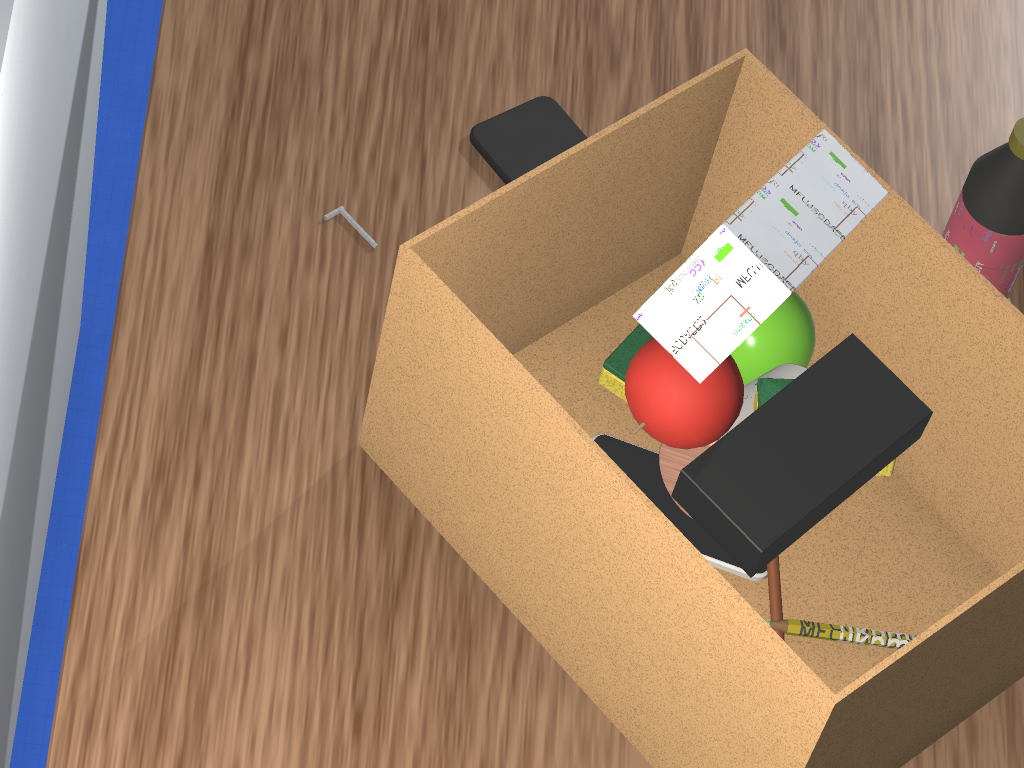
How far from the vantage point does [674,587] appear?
1.952 m

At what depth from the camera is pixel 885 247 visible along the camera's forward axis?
84.03 inches

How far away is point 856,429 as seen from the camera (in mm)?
2006

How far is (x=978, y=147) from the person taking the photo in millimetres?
2437

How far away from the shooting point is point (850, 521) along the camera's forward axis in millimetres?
2215

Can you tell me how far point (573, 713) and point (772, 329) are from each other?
11.55 inches

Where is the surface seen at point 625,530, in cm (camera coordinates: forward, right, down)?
(196.5, 6.9, 8.9)

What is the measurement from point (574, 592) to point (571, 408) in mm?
214

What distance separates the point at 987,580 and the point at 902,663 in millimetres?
310

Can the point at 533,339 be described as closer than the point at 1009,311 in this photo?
No

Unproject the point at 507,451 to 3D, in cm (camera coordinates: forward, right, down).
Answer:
(203.4, -0.3, 4.2)

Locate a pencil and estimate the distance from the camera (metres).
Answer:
(841, 633), 2.141 metres

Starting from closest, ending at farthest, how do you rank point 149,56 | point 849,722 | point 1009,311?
point 849,722 < point 1009,311 < point 149,56

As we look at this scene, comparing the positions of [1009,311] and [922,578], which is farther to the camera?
[922,578]

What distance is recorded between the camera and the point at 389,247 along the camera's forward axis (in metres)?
2.294

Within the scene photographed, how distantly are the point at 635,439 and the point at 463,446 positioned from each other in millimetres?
190

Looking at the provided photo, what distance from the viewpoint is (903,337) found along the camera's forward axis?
216.6 centimetres

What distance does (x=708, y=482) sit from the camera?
1.977 meters
